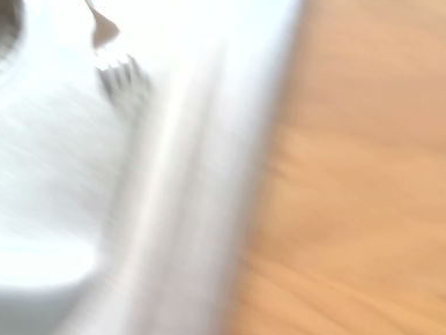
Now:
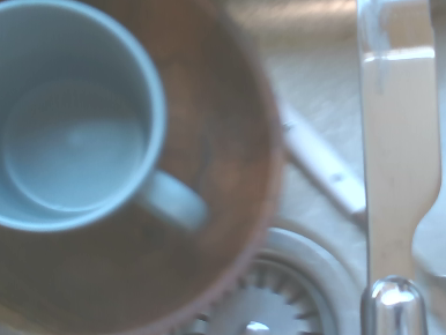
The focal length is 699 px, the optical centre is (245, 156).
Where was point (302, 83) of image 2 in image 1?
out of view
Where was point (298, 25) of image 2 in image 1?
out of view
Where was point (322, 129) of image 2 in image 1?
out of view
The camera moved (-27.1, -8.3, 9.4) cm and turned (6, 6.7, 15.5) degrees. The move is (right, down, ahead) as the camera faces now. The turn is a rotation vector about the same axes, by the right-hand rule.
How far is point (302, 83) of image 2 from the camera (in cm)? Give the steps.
In image 1: out of view, so can't triangulate
Depth by eye ≈ 36.2 cm
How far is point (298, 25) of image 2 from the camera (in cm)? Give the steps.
In image 1: out of view, so can't triangulate
Depth by eye ≈ 36.7 cm
